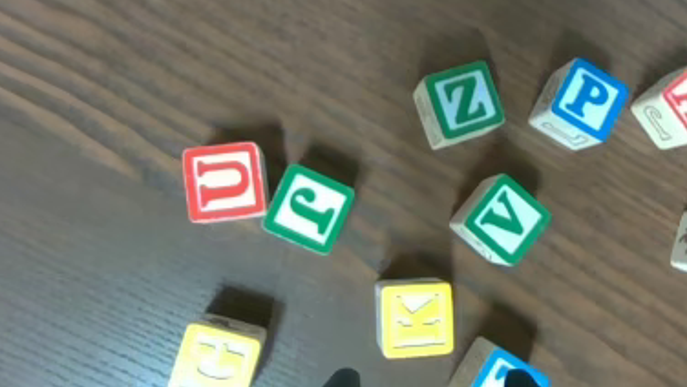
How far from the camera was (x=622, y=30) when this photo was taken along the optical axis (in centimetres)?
29.3

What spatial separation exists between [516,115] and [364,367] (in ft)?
0.467

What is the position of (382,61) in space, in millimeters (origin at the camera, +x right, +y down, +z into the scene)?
(20, -64, 288)

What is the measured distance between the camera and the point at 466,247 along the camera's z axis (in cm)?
28.3

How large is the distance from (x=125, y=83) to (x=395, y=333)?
0.542 feet

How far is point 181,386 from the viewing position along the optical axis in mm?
246

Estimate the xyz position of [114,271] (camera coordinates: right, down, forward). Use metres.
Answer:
(-0.100, 0.034, 0.278)

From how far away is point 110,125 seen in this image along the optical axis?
0.282m

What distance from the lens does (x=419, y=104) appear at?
0.281 metres

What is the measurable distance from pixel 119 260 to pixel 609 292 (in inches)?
9.15

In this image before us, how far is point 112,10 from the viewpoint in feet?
0.935

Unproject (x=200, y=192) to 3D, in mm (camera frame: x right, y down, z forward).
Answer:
(-57, 0, 251)

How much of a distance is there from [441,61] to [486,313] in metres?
0.125

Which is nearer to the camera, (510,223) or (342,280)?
(510,223)

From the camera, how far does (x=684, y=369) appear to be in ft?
0.927

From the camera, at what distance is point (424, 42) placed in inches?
11.38

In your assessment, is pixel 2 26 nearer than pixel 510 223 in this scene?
No

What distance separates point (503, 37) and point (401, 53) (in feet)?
0.174

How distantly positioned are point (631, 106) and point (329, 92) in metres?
0.154

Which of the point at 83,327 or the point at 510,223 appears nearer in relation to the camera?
the point at 510,223

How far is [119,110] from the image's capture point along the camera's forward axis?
282mm
